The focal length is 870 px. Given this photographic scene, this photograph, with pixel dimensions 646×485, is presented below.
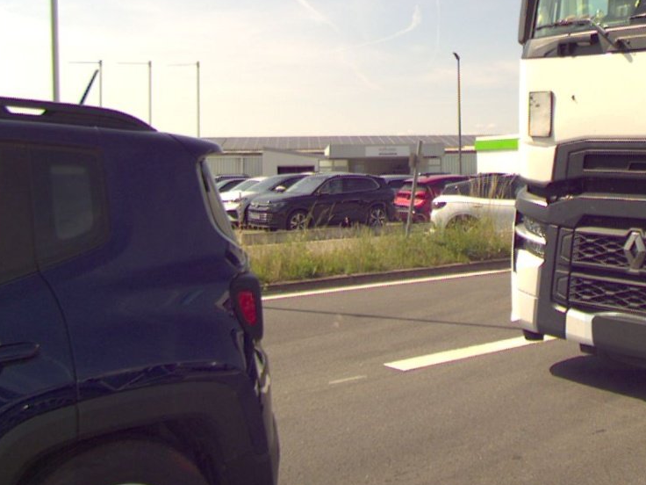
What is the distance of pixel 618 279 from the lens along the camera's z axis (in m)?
5.44

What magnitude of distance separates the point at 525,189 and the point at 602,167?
0.79 metres

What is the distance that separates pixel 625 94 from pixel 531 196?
1.06 m

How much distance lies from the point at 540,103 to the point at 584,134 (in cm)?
42

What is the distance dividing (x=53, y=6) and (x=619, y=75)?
7013mm

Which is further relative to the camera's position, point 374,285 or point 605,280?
point 374,285

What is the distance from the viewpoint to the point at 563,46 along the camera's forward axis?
5668mm

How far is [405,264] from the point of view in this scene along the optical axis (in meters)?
11.4

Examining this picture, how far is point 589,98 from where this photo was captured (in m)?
5.56

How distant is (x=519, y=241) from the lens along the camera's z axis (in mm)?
6250

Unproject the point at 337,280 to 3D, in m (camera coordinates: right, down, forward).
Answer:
(0.20, 0.43, 10.54)

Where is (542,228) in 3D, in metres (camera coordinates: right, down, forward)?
(1.55, -0.09, 5.99)

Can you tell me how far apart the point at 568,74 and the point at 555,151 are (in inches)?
20.3

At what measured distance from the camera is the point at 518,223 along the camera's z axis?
6.29m

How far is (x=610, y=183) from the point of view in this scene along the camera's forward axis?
555 centimetres

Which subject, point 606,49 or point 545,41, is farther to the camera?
point 545,41

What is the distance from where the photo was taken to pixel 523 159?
5964 mm

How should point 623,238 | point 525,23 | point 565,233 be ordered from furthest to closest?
point 525,23
point 565,233
point 623,238

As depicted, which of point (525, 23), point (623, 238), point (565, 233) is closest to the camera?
point (623, 238)

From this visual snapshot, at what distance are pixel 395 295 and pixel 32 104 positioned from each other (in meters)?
7.16

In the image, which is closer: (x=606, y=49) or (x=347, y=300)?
(x=606, y=49)

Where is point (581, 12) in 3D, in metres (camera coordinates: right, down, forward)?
(1.79, -1.51, 5.76)

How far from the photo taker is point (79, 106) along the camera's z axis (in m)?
2.75
